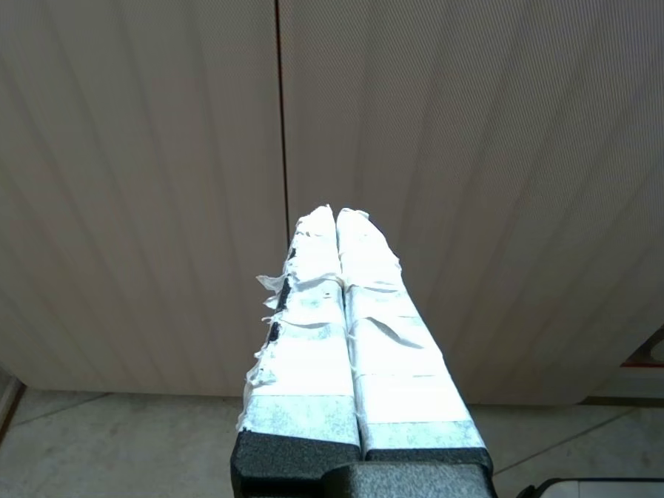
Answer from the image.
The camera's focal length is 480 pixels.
Which is more close to camera, the spot at pixel x=370, y=52 or the tiled floor at pixel x=115, y=442?
(A) the spot at pixel x=370, y=52
(B) the tiled floor at pixel x=115, y=442

A

quick q: the spot at pixel x=634, y=363 farther from cam than the spot at pixel x=314, y=13?
(A) No
(B) Yes

B

Kindly provide the distance between the tiled floor at pixel x=115, y=442 and the spot at pixel x=45, y=112.
(A) 56.2 centimeters
(B) 109.9 centimeters

A

